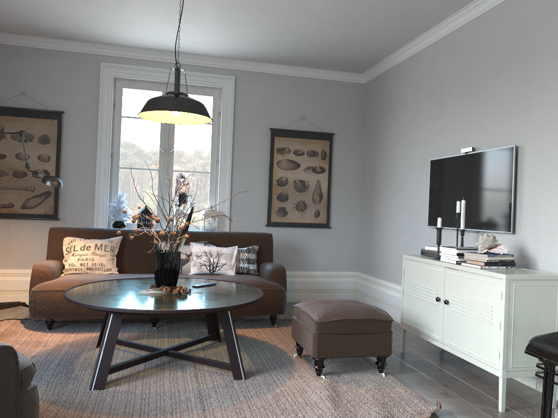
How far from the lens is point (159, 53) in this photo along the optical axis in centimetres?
524

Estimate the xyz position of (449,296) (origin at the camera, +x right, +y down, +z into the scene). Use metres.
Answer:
(1.11, 0.59, 3.15)

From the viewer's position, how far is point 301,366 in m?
3.27

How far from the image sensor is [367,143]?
575 centimetres

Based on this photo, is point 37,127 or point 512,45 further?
point 37,127

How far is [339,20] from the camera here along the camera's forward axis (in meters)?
4.21

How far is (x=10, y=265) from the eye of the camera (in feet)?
16.2

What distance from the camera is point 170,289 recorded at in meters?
3.20

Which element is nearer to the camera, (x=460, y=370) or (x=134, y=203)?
(x=460, y=370)

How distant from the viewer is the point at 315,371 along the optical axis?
304cm

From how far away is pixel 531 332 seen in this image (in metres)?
2.69

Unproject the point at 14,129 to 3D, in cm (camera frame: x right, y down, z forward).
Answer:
(-269, -77, 491)

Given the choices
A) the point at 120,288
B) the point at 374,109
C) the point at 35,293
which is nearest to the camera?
the point at 120,288

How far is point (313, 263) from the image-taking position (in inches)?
226

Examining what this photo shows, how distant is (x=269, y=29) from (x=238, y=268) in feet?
7.45

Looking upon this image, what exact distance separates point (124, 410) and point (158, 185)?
318 cm

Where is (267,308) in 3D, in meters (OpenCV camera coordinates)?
(-0.10, 0.90, 4.23)

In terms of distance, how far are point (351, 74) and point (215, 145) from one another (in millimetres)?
1842

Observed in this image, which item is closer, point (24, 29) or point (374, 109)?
point (24, 29)

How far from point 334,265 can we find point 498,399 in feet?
9.99

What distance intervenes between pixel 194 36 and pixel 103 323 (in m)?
2.84

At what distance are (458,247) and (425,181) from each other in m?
1.31

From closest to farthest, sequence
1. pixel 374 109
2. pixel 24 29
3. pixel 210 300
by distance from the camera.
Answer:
pixel 210 300, pixel 24 29, pixel 374 109
